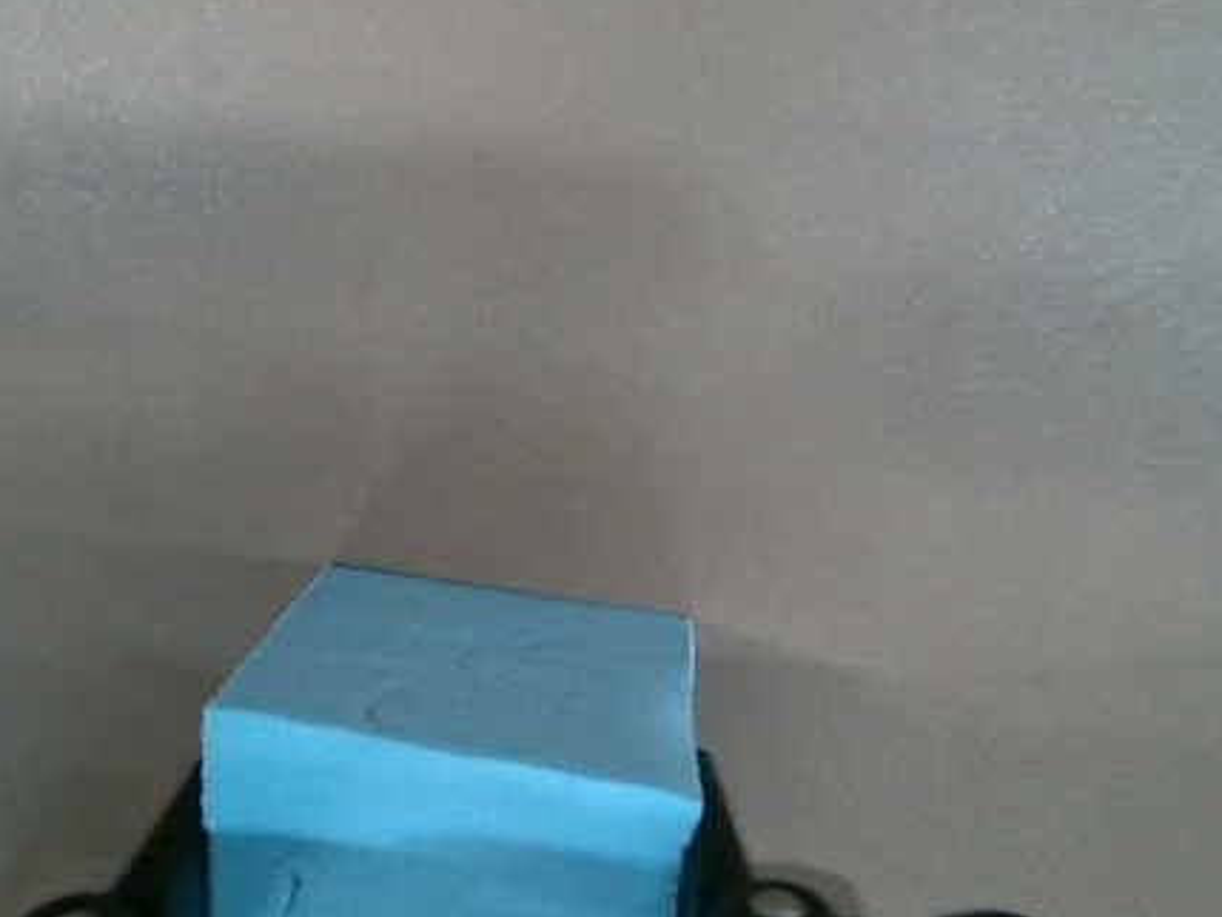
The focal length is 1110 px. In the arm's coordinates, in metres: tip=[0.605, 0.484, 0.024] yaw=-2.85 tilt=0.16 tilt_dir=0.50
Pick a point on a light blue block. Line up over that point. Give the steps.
Light blue block: at (451, 813)
Going straight down, the gripper lands at: (452, 801)
Offset right in the picture ≈ 0.007 m
Offset up in the picture ≈ 0.015 m
Picture right, in the arm's axes = (cos(yaw), sin(yaw)) = (cos(-2.85), sin(-2.85)) = (-0.958, -0.287)
Picture up, in the arm's axes = (-sin(yaw), cos(yaw)) = (0.287, -0.958)
Move = offset right × picture right + offset up × picture up = 0.007 × (-0.958, -0.287) + 0.015 × (0.287, -0.958) = (-0.002, -0.016) m
Target = tip + move = (0.605, 0.484) + (-0.002, -0.016) = (0.603, 0.468) m
Distance to move = √((-0.002)² + (-0.016)²) = 0.016 m
Lined up before the move (within 0.02 m)? 0.016 < 0.02, so yes
